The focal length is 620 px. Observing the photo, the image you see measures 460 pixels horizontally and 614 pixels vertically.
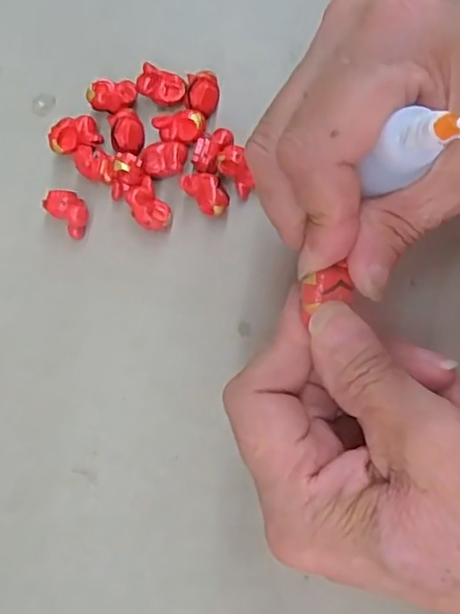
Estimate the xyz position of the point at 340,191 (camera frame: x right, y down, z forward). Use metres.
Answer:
(0.031, -0.032, 0.170)

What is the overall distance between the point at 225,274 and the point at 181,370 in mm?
43

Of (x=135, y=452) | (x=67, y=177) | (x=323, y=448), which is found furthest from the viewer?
(x=67, y=177)

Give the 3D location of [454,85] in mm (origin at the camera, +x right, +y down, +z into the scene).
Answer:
(60, -59, 160)

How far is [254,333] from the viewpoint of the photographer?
0.248 meters

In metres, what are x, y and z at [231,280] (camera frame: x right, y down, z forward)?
(0.001, -0.011, 0.253)

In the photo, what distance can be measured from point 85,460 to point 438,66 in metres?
0.184

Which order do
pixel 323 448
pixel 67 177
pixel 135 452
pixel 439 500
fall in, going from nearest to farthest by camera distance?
1. pixel 439 500
2. pixel 323 448
3. pixel 135 452
4. pixel 67 177

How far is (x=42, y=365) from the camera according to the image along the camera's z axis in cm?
25.1

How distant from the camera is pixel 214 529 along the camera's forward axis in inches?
9.21

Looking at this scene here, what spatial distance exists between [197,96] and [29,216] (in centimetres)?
8.7

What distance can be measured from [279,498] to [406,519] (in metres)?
0.035

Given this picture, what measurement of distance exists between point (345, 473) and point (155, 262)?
0.125m

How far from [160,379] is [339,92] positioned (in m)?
0.134

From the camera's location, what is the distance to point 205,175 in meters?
0.251

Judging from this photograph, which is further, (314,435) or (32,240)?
(32,240)

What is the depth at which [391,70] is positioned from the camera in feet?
0.515

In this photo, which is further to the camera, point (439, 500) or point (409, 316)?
point (409, 316)

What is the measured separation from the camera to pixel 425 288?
0.246m

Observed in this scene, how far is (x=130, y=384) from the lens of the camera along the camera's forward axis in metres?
0.247

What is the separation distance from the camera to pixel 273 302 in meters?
0.249

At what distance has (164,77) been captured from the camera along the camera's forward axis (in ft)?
0.850

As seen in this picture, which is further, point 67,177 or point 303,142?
point 67,177
